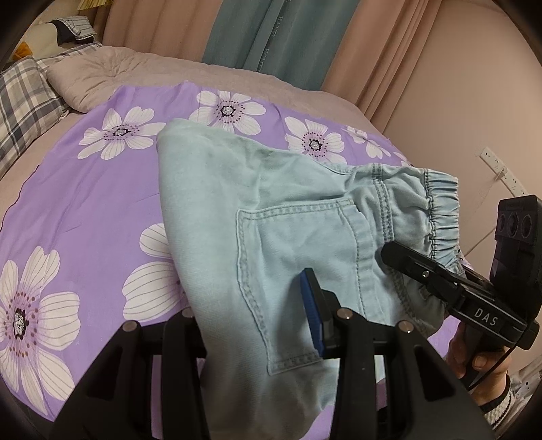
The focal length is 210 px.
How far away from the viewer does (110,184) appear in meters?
0.30

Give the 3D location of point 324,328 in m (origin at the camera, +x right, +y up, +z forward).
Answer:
(0.021, -0.042, 0.071)

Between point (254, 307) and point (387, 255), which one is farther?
point (387, 255)

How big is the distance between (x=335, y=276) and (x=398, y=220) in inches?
2.77

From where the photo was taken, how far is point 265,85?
0.92 metres

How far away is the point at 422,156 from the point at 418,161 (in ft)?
0.19

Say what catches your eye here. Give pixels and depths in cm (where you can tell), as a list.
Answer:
- power strip [501,169]
- purple flowered sheet [84,189]
- grey quilt [135,68]: 64.5 cm

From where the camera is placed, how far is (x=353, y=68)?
110.7cm

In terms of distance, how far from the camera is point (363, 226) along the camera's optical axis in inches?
5.51

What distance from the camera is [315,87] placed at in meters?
1.23

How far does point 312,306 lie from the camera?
0.09m

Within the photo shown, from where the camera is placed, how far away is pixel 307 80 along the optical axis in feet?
3.84

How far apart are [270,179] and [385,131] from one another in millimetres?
1855

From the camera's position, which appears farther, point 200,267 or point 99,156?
point 99,156

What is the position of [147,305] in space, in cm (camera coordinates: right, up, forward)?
(-14.9, -10.0, 20.1)

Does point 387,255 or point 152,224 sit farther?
point 152,224

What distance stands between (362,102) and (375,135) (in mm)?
709

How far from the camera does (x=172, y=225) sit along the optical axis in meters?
0.09
